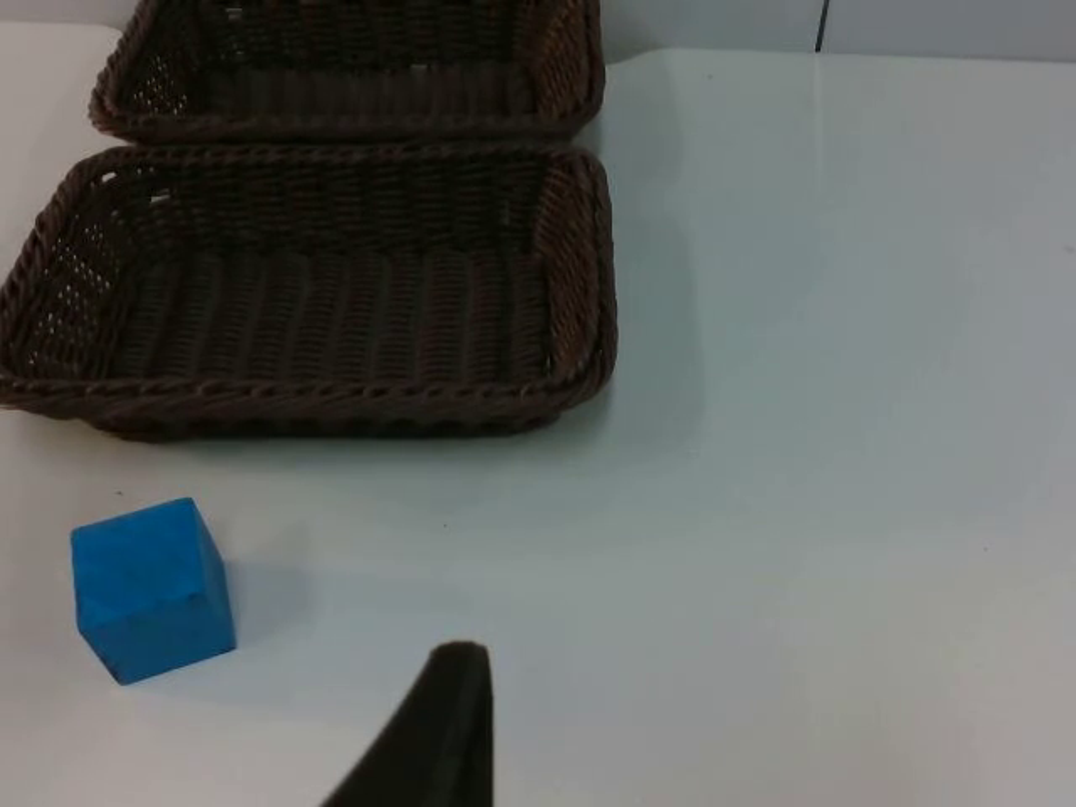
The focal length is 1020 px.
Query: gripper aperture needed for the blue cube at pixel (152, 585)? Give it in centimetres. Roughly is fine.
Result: ~7 cm.
